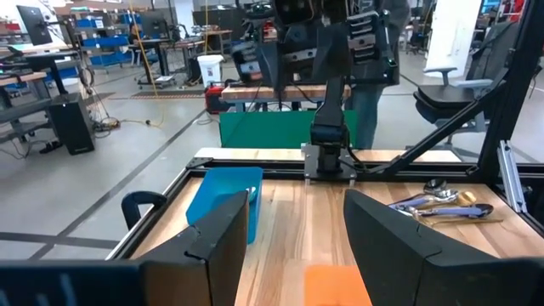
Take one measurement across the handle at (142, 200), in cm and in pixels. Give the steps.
Real size ~ 8.9 cm
Opposite edges: (123, 215), (155, 192)
Size in the image = sqrt((155 - 123)**2 + (215 - 192)**2) = 39 px
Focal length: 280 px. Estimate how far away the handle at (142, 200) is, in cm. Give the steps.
Distance = focal length * real size / size in the image = 280 * 8.9 / 39 = 63.9 cm
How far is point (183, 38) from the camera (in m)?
5.212
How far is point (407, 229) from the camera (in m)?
0.071
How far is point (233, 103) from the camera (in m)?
1.828
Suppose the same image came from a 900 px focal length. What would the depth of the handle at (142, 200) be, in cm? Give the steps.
Distance = focal length * real size / size in the image = 900 * 8.9 / 39 = 205.4 cm
